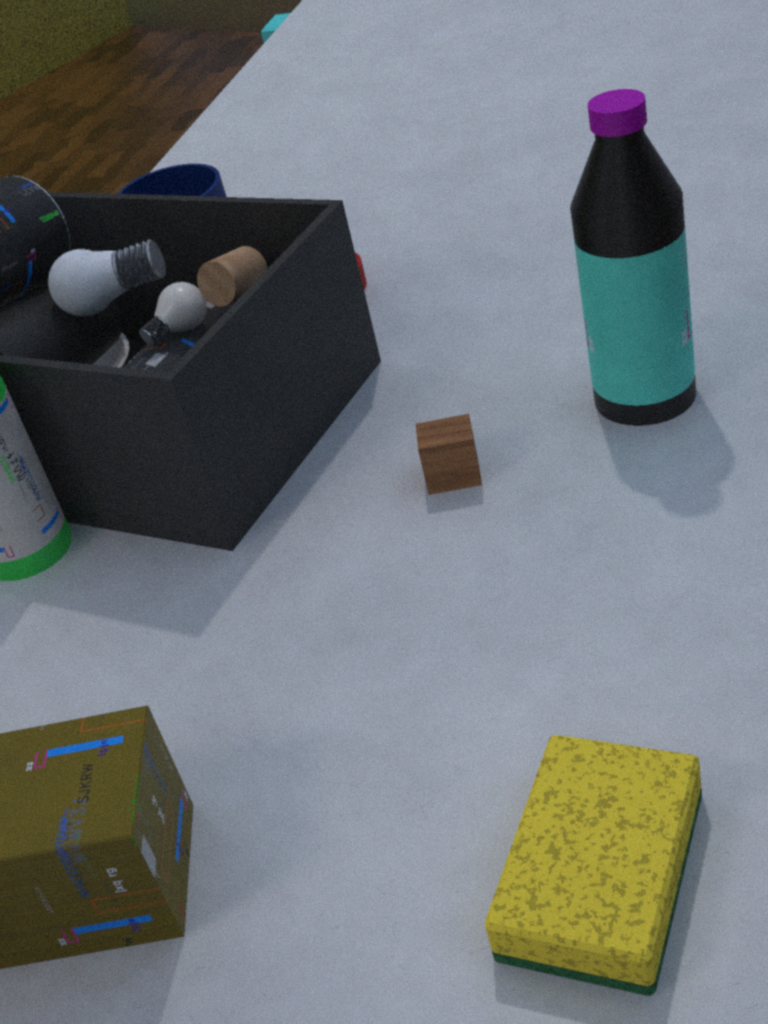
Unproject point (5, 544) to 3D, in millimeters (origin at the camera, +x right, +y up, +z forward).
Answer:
(-221, -19, 770)

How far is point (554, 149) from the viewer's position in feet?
3.618

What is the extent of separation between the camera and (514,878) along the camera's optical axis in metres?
0.524

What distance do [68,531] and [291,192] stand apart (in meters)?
0.458

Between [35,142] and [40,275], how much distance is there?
10.232 ft

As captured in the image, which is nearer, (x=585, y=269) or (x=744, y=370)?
(x=585, y=269)

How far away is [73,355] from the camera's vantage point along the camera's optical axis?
33.77 inches

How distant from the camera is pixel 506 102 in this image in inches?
47.29

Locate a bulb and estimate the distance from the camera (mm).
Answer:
[175, 312], 828 mm

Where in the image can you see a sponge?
(597, 864)

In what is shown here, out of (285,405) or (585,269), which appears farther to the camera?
(285,405)

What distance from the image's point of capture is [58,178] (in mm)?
3515

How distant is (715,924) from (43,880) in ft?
0.883

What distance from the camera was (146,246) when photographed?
0.833m

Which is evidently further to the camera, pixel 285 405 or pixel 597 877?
pixel 285 405

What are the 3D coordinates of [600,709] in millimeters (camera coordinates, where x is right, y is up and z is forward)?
(101, -92, 617)

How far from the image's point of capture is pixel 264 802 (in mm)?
614

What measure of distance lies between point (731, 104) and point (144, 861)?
2.753 feet

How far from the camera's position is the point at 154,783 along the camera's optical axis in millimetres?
565
